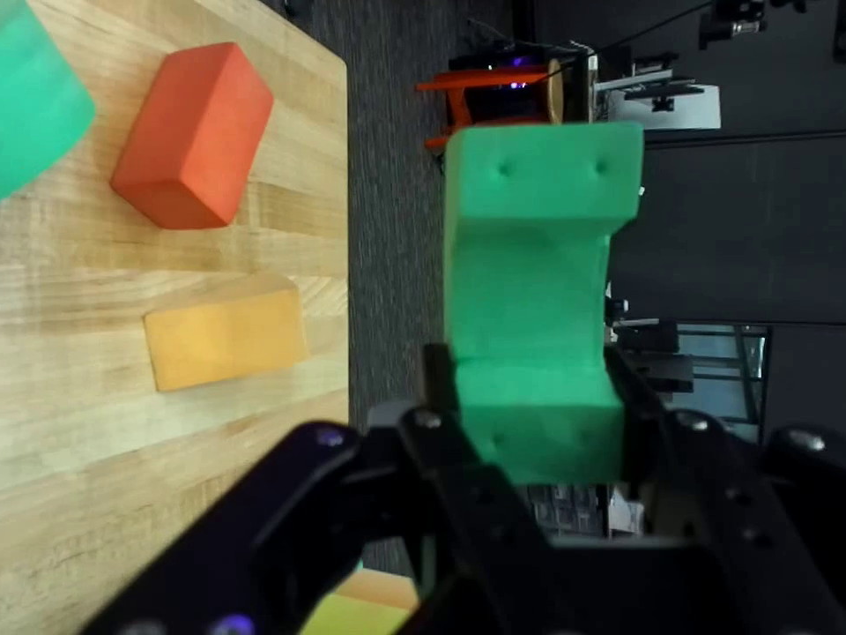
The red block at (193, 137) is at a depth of 10.1 in.
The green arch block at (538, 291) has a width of 1.5 in.
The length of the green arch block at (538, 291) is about 3.1 in.
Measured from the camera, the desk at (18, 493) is 9.1 in away.
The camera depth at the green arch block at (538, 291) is 6.0 in.
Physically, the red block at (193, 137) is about 3.3 in in length.
